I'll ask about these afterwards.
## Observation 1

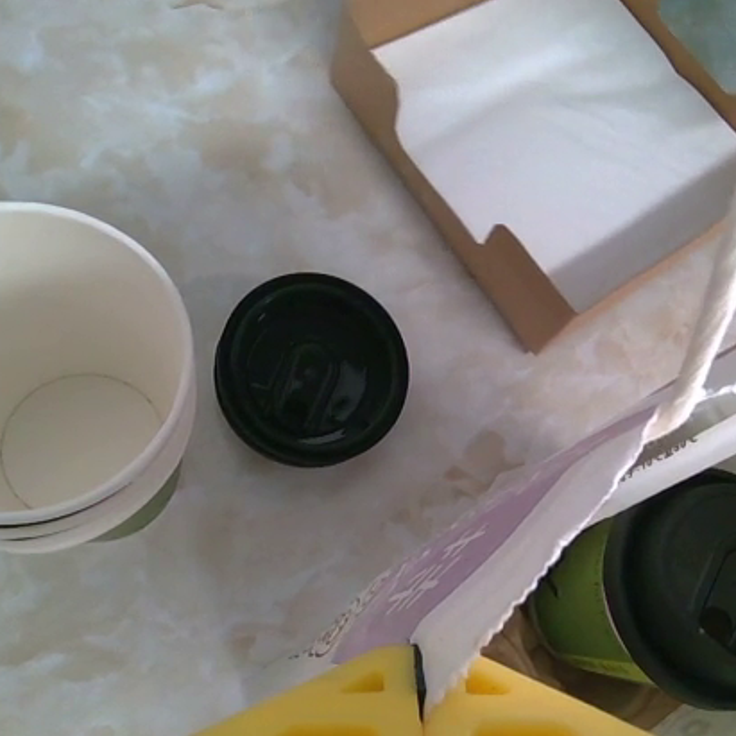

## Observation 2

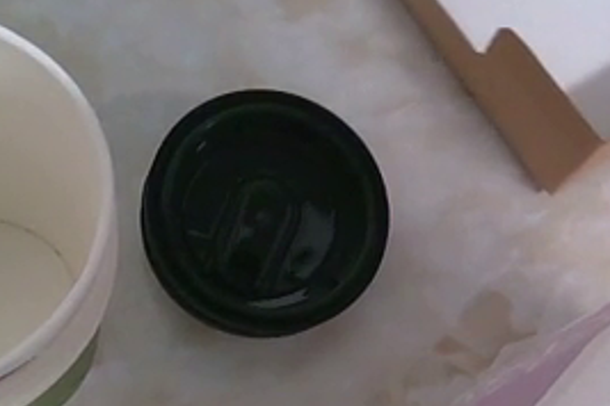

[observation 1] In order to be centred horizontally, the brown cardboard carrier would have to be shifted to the left.
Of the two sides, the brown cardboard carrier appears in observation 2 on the right.
